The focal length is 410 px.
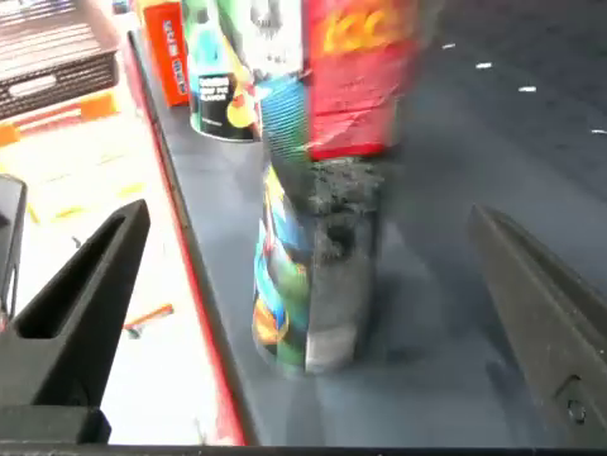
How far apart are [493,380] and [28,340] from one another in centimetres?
24.1

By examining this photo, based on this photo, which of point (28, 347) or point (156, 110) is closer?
point (28, 347)

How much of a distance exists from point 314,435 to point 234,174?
23.4 centimetres

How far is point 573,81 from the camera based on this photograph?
1.071 feet

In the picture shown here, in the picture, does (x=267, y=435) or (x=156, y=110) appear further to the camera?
(x=156, y=110)

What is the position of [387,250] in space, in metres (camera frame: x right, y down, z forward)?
(0.062, 0.017, 0.314)

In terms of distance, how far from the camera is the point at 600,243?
12.30 inches

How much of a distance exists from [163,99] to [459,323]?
37.7 cm

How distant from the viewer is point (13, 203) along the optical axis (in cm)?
46.3

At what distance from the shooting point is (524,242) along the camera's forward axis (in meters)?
0.105

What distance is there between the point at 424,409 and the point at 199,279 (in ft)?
0.536

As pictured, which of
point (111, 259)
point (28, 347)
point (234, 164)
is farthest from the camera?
point (234, 164)

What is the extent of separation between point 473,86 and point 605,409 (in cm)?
40.0

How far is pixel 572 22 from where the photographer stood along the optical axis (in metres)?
0.314

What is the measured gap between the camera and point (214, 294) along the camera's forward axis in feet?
0.914

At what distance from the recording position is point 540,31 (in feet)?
1.110

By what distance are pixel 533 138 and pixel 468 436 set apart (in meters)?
0.267

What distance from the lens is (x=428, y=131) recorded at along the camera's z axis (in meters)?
0.431

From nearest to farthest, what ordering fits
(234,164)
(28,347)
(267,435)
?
(28,347) < (267,435) < (234,164)

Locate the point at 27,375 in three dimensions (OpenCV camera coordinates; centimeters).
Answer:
(-4.6, 2.5, 6.6)

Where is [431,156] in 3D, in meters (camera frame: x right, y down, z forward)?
(0.121, -0.068, 0.400)

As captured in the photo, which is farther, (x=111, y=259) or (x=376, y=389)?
(x=376, y=389)

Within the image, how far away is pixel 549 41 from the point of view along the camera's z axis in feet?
1.096
